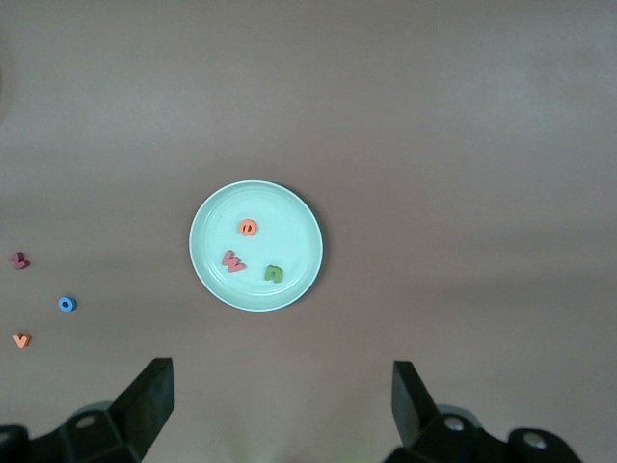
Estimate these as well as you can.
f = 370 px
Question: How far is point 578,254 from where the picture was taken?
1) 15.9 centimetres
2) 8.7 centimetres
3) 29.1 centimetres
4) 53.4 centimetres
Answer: 4

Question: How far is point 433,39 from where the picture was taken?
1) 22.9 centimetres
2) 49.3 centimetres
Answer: 2

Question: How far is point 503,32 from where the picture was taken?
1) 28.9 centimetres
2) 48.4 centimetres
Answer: 2

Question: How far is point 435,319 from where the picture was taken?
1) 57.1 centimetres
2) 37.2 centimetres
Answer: 1

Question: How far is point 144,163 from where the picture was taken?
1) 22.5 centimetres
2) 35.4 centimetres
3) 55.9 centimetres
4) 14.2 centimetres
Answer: 3

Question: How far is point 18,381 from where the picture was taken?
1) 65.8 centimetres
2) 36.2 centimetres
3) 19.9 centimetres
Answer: 1

